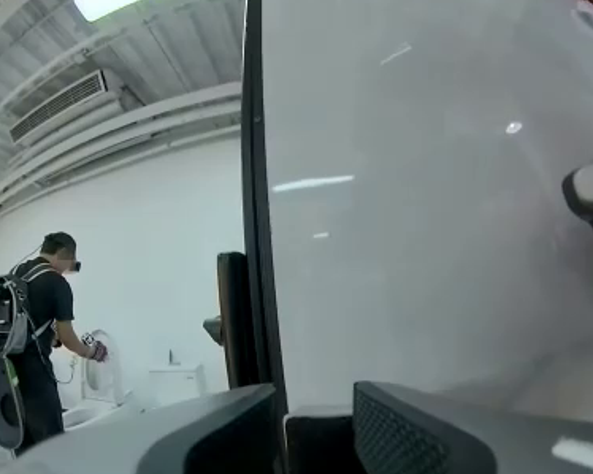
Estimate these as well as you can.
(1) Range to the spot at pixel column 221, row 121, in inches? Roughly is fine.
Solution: 73
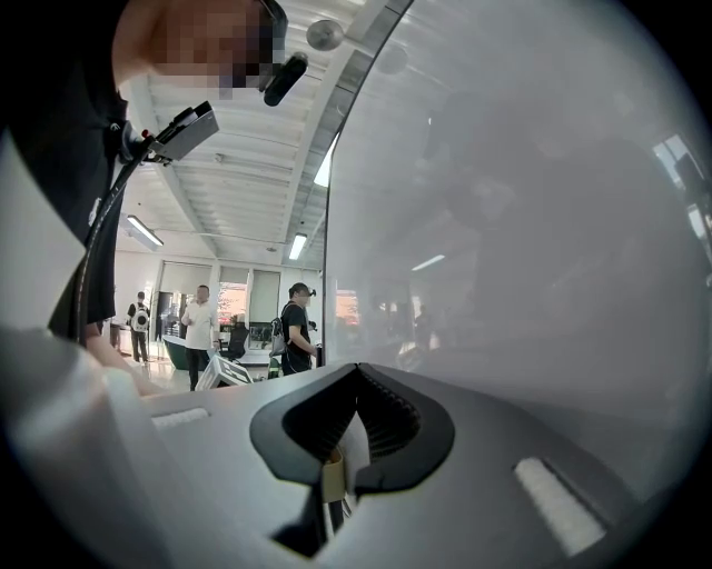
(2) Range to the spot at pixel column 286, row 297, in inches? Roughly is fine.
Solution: 136
